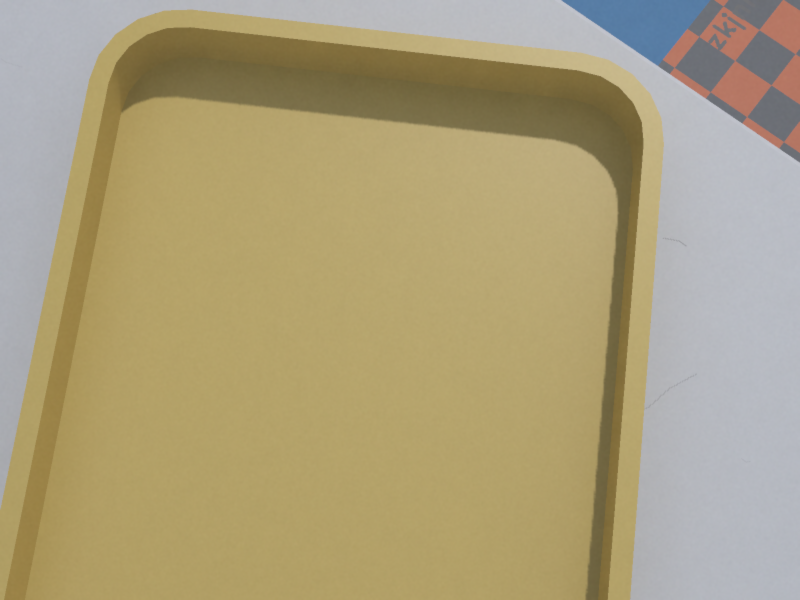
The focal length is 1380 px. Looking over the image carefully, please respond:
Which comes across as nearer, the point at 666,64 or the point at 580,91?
the point at 580,91

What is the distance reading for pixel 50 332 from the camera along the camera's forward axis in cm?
30.7

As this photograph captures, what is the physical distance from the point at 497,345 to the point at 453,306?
1.4 cm

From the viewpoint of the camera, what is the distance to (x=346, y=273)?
32.7 centimetres

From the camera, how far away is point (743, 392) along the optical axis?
32.2 cm

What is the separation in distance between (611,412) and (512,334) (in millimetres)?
29

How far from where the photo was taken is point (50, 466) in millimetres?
313

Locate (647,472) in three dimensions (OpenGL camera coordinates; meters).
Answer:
(0.057, -0.040, -0.316)

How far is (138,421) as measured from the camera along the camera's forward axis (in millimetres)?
317

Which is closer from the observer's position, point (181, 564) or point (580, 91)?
point (181, 564)

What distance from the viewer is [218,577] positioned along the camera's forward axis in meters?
0.31

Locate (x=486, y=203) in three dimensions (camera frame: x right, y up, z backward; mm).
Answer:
(21, 23, -332)

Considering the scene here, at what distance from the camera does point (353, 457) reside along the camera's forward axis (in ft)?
1.03

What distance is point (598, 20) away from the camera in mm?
1107

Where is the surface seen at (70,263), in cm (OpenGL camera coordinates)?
(-7.4, 0.8, -31.1)

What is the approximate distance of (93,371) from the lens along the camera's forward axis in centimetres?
32.0

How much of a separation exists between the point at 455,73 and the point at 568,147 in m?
0.03

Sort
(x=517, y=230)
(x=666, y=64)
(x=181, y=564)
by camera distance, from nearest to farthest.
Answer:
(x=181, y=564)
(x=517, y=230)
(x=666, y=64)

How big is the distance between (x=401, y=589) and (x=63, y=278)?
103mm

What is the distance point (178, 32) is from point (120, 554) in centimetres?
12.3

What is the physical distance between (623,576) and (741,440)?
0.05 meters

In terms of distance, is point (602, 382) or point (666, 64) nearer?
point (602, 382)

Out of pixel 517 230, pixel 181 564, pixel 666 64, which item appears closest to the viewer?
pixel 181 564
